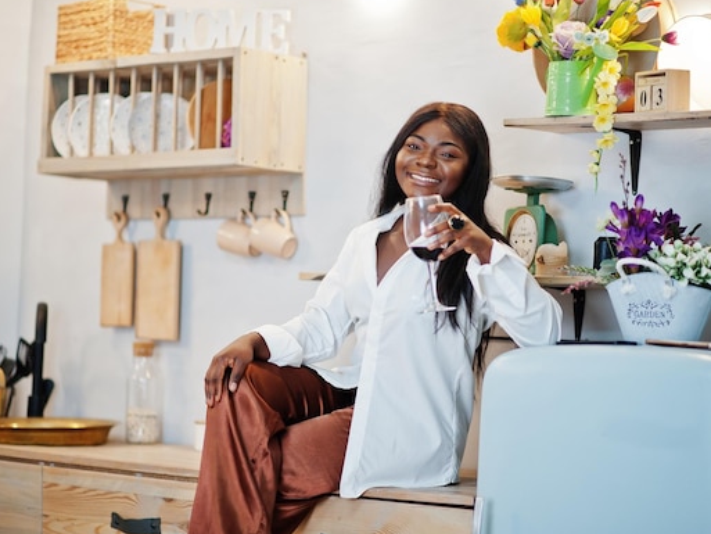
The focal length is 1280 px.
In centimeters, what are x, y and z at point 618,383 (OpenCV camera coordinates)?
(48, 21, 235)

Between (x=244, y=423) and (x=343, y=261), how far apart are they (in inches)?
20.2

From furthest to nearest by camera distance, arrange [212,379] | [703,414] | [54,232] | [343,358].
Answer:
1. [54,232]
2. [343,358]
3. [212,379]
4. [703,414]

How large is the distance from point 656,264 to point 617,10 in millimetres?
599

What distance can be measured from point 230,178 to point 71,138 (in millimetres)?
481

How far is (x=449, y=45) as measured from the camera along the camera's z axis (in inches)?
134

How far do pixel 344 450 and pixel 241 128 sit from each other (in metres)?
0.99

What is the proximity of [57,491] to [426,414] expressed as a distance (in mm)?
1129

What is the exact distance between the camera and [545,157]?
10.5 ft

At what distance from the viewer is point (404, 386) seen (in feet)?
9.16

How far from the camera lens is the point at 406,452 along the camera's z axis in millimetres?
2794

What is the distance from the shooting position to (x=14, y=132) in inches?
167

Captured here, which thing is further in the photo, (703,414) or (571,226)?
(571,226)

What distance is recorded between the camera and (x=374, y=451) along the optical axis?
2.79m

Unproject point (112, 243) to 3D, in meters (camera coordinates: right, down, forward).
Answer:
(-0.76, -0.07, 4.00)

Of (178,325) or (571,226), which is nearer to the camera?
(571,226)

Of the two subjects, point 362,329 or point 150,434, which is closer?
point 362,329

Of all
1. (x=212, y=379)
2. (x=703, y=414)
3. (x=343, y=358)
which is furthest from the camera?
(x=343, y=358)

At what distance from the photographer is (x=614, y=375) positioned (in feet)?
7.72

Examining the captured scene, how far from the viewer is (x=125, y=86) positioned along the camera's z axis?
3.85m

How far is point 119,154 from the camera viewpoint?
3.66 m

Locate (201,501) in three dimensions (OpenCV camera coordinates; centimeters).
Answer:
(-33, 50, 271)

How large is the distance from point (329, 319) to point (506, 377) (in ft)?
2.22
